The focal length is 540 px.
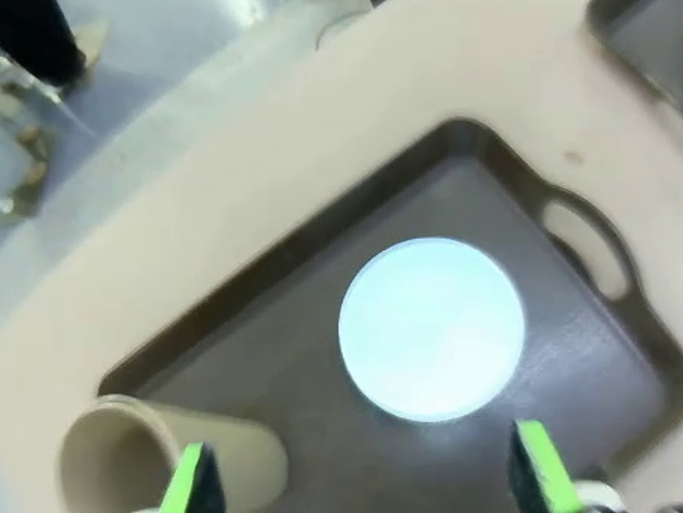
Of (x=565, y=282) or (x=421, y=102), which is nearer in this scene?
(x=565, y=282)

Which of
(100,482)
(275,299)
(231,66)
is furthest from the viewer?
(231,66)

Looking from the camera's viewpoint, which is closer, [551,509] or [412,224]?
[551,509]

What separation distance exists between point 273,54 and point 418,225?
1.432 meters

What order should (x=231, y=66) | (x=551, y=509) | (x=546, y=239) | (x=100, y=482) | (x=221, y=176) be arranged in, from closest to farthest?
(x=551, y=509)
(x=100, y=482)
(x=546, y=239)
(x=221, y=176)
(x=231, y=66)

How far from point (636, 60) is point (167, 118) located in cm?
157.6

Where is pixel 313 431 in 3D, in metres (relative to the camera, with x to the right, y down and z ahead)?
(-0.020, 0.125, 0.373)

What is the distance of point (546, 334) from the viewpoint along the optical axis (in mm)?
352

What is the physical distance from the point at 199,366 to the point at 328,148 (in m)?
0.206

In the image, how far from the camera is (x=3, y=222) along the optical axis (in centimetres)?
178.3

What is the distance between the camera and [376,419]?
0.365m

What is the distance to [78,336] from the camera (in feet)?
1.497

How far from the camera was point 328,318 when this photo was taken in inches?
15.58

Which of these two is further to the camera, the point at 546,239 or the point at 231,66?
the point at 231,66

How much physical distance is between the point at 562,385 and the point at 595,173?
161 mm

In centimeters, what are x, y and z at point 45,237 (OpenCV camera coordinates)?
(-102.7, -6.5, 168.6)

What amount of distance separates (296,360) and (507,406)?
156mm

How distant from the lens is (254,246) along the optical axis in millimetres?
433

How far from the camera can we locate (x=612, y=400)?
32.8 cm

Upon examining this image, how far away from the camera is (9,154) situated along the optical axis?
1.560m

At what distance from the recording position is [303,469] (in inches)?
14.48

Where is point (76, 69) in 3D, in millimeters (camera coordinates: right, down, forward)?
(-1019, -723, 1831)

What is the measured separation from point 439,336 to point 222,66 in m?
1.607
